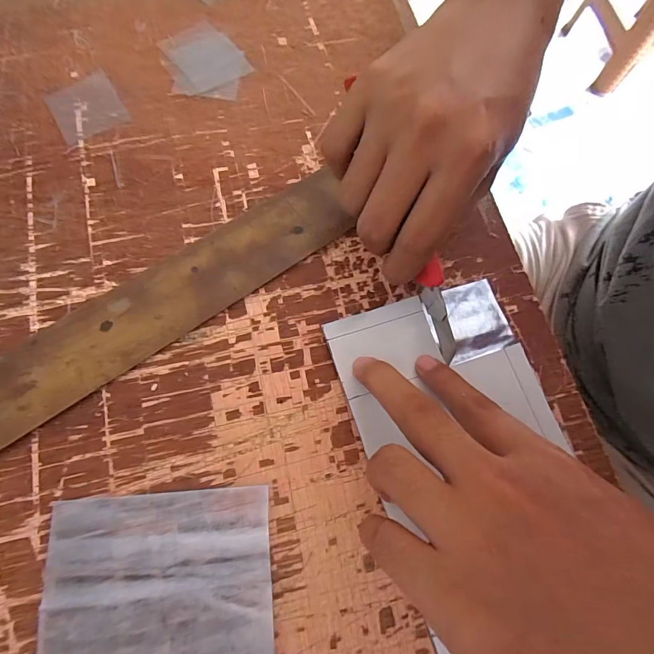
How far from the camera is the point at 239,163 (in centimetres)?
26.1

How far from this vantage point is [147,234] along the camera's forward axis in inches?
9.54

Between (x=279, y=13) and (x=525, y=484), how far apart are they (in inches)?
14.29

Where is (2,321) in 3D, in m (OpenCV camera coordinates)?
(-0.189, -0.003, 0.221)

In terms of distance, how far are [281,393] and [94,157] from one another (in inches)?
8.07

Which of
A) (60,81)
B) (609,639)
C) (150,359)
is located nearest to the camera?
(609,639)

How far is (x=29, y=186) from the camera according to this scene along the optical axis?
24.9 centimetres

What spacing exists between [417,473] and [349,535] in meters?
0.075

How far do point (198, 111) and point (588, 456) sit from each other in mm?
331

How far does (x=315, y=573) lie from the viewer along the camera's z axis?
0.189 m

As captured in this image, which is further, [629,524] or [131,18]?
[131,18]

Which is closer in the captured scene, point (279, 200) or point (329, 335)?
point (329, 335)

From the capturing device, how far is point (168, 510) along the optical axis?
193mm

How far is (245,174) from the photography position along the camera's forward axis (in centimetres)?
25.9

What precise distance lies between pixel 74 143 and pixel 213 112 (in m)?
0.096

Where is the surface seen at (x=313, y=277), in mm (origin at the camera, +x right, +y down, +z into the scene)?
(-9, -31, 240)

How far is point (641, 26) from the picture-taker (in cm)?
132.3

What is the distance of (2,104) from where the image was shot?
0.877 feet

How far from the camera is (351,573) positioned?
0.627 ft

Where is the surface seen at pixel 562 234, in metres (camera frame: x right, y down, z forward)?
(0.261, -0.103, 0.434)

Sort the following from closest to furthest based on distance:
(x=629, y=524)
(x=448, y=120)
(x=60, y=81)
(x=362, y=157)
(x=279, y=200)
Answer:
(x=629, y=524), (x=448, y=120), (x=362, y=157), (x=279, y=200), (x=60, y=81)

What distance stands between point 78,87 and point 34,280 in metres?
0.149
